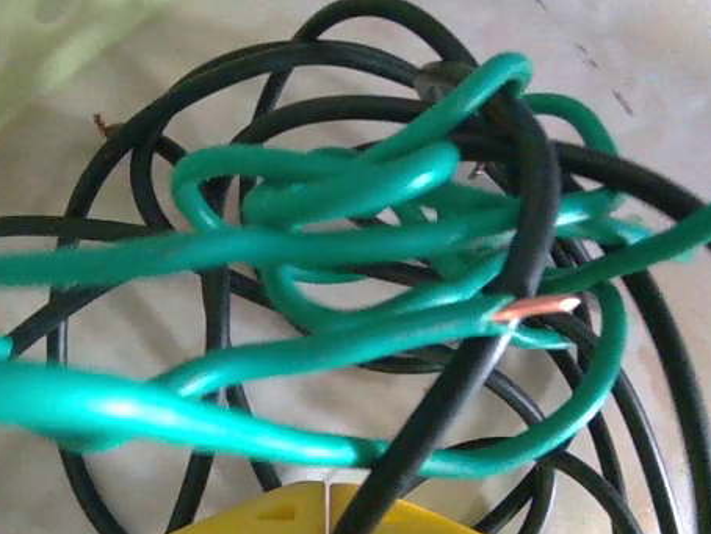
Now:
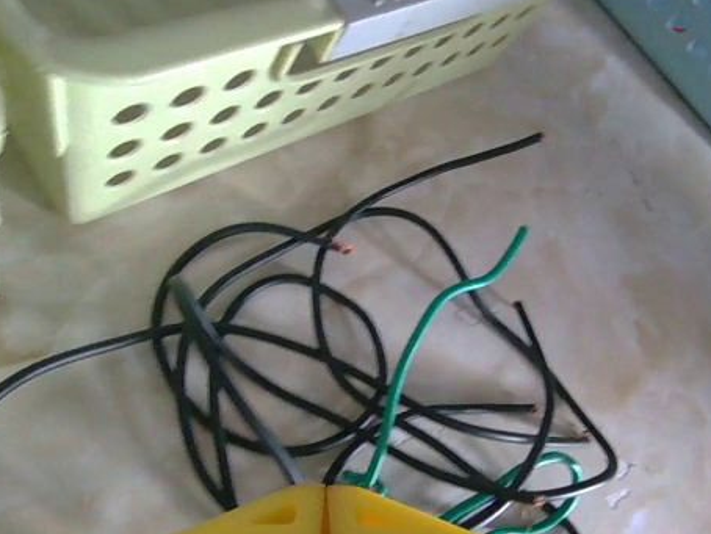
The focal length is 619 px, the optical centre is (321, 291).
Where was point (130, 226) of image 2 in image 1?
out of view
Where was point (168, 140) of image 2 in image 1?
out of view
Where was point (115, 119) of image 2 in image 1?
out of view
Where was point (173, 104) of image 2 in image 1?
out of view
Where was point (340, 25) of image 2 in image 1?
out of view
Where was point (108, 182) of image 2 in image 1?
out of view
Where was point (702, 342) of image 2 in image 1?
out of view
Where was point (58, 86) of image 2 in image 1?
out of view
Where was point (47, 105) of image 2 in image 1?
out of view
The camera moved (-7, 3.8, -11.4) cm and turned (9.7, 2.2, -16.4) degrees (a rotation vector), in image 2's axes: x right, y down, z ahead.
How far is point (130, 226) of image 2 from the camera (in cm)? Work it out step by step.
Match in image 1: out of view, so can't triangulate
Depth by eye: about 18.6 cm
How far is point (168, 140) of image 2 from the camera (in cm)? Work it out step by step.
Match in image 1: out of view, so can't triangulate
Depth by eye: about 16.1 cm
